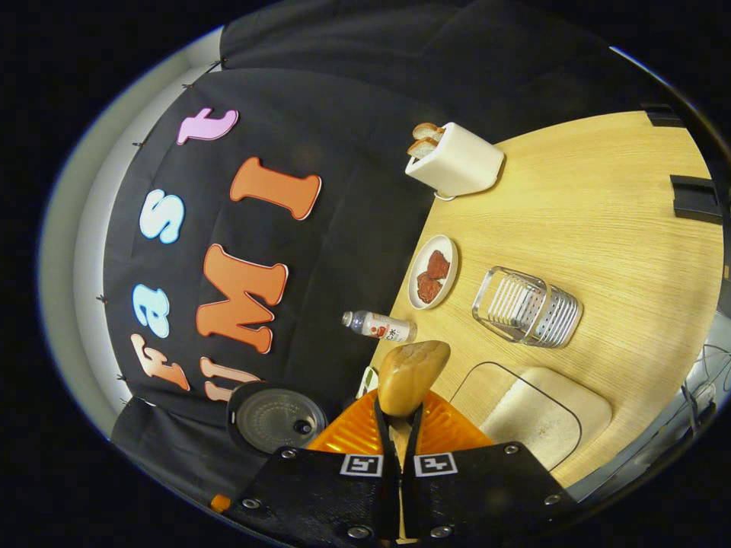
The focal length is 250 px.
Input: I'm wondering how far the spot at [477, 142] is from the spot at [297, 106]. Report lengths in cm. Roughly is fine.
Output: 65 cm
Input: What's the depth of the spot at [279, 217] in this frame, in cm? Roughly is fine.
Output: 72 cm
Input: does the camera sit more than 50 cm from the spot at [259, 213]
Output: Yes
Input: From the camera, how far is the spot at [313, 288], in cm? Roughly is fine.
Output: 80 cm
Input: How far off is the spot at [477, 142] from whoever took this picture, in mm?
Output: 376 mm
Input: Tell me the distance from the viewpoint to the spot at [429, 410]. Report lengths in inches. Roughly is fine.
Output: 4 in
